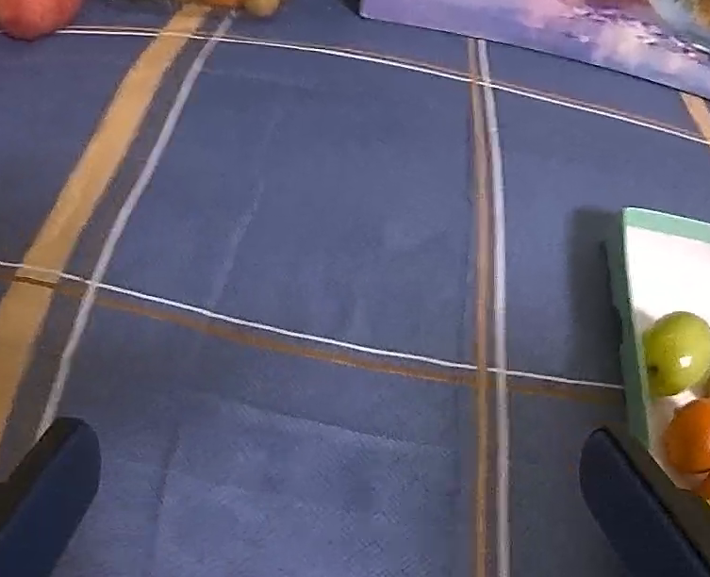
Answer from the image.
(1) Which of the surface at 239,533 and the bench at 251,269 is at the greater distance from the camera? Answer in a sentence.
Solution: Of the surface at 239,533 and the bench at 251,269, the one farther from the camera is the bench at 251,269.
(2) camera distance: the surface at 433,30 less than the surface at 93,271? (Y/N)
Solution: N
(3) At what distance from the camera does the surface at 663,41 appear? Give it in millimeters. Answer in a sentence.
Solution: Measured from the camera, the surface at 663,41 is 411 millimeters away.
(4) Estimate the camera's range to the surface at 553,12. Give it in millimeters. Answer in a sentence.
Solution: Relative to the camera, the surface at 553,12 sits at a depth of 410 millimeters.
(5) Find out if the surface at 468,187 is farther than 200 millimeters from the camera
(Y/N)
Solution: Y
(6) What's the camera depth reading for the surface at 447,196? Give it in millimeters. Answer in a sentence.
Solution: By my estimate, the surface at 447,196 is 325 millimeters from the camera.
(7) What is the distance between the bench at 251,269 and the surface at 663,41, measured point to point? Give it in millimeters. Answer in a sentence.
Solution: Measured in 3D, the distance from the bench at 251,269 to the surface at 663,41 is 394 millimeters.
